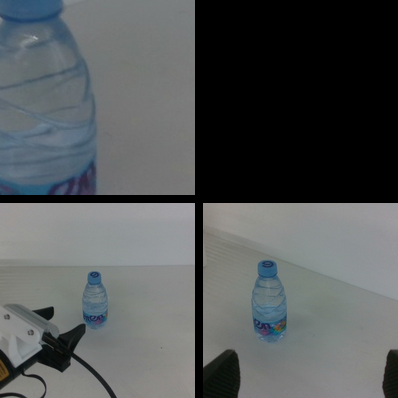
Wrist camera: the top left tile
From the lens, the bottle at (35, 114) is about 23.9 cm away.
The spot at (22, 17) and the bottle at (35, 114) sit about 4.9 cm from each other.
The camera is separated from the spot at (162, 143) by 39.7 cm.
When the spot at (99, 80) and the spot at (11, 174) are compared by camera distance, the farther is the spot at (99, 80).
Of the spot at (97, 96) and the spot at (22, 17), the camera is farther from the spot at (97, 96).
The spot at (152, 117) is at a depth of 42.5 cm.
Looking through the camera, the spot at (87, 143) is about 26.7 cm away.
